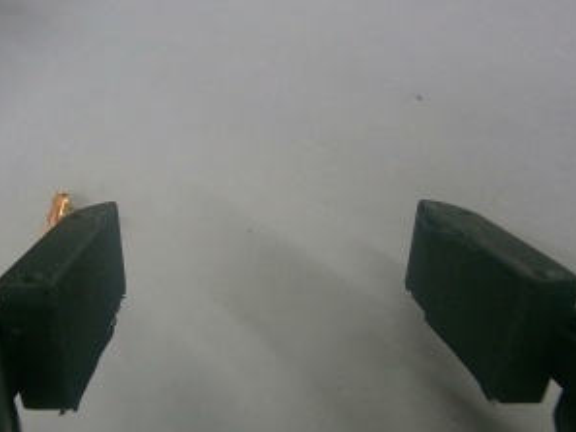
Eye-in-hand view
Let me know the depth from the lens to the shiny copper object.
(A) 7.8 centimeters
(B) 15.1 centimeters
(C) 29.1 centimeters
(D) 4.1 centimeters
(B)
